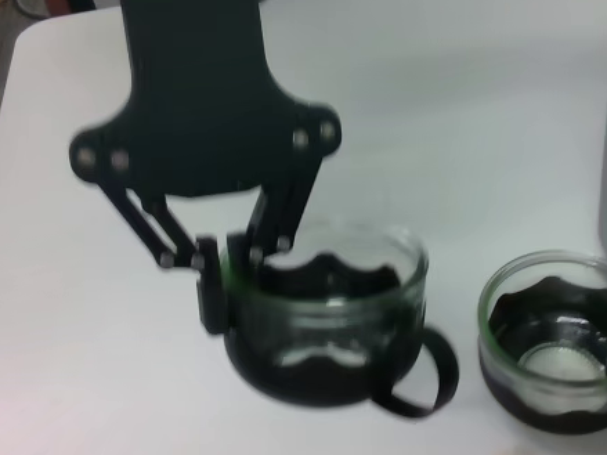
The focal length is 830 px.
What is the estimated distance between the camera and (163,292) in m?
0.470

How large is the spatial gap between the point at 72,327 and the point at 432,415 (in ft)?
0.663

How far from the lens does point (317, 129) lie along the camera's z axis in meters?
0.271

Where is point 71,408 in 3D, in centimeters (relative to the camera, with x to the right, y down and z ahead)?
(-11.3, 8.9, 42.4)

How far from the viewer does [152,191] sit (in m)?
0.272

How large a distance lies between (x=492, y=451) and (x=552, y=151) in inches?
8.17

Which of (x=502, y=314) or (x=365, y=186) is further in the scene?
(x=365, y=186)

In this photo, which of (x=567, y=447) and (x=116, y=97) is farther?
(x=116, y=97)

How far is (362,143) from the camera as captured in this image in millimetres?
535

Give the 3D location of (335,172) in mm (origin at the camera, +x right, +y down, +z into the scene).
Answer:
(20, -34, 519)

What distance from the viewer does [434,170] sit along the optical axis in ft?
1.656

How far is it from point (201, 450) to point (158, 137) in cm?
18.4

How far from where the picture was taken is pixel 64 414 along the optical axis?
42.2cm

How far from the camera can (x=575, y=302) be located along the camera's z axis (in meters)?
0.389

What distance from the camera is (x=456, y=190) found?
0.490m

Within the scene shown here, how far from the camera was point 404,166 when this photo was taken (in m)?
0.511

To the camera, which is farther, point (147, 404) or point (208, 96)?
point (147, 404)

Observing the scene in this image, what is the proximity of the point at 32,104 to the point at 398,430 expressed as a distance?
15.20 inches

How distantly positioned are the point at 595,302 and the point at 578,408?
0.199ft

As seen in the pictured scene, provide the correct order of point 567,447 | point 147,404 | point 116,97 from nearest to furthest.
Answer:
1. point 567,447
2. point 147,404
3. point 116,97

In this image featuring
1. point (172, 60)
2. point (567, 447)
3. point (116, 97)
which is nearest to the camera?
point (172, 60)

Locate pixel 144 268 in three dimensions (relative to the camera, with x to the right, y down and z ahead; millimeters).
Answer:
(-90, 23, 485)

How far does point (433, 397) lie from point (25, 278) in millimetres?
247
